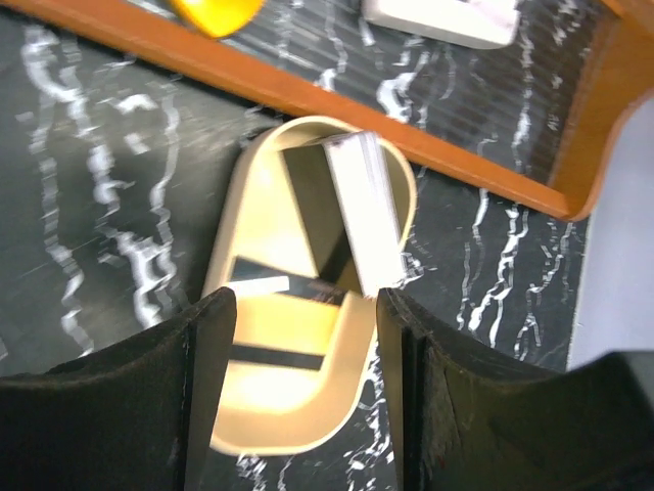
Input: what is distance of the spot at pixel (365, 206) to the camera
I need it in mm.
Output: ~211 mm
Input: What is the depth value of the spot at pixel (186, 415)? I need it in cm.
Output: ~8.6 cm
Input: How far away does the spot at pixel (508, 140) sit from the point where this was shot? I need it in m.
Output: ~0.320 m
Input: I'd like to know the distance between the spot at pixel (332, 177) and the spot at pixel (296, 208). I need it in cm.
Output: ~5.0 cm
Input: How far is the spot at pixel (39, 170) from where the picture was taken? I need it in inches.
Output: ~7.6 in
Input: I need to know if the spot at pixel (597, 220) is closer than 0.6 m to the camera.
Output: Yes
